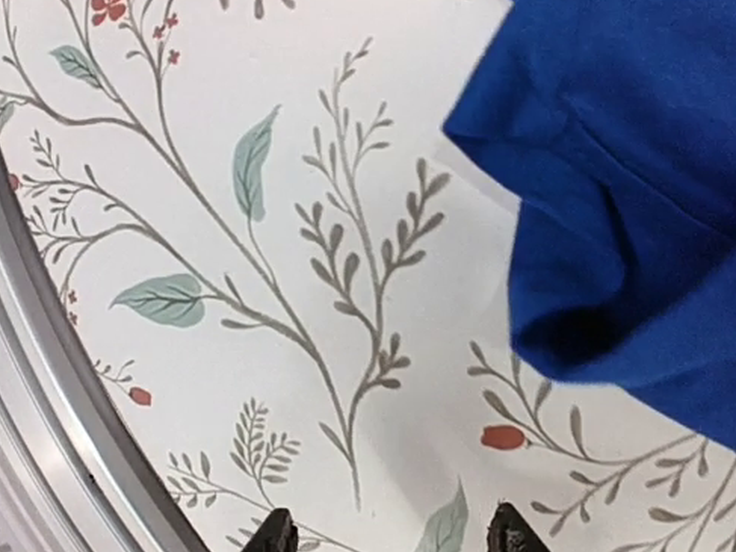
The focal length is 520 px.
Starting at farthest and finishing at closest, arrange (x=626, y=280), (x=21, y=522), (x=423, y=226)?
(x=21, y=522)
(x=423, y=226)
(x=626, y=280)

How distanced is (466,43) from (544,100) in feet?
0.107

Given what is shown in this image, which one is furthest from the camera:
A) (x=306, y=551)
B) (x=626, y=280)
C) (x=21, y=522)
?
(x=21, y=522)

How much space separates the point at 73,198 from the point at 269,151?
0.069 meters

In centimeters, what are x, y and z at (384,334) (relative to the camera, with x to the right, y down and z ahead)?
(0.4, 1.4, 12.1)

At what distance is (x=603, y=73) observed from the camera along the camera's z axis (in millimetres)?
76

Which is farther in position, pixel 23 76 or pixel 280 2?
pixel 23 76

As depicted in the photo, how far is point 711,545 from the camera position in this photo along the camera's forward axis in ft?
0.350

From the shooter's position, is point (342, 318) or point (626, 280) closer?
point (626, 280)

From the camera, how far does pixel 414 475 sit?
0.408ft

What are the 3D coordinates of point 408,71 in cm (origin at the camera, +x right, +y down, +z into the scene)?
(0.9, -4.7, 11.2)

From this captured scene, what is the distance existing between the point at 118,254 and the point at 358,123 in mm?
79

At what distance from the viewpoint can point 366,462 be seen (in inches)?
5.00

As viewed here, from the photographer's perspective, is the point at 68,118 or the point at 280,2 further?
the point at 68,118

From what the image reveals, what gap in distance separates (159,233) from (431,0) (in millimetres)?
92

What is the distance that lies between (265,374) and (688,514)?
11.9 cm

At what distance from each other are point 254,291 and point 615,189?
0.087m

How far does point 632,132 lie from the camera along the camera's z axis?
7.9 cm

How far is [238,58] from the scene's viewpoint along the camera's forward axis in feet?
0.398

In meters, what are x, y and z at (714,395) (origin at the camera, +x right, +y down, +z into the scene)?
(0.077, 0.027, 0.096)

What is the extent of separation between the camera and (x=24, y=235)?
0.149 meters

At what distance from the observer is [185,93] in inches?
4.96

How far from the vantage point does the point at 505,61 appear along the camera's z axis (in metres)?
0.083
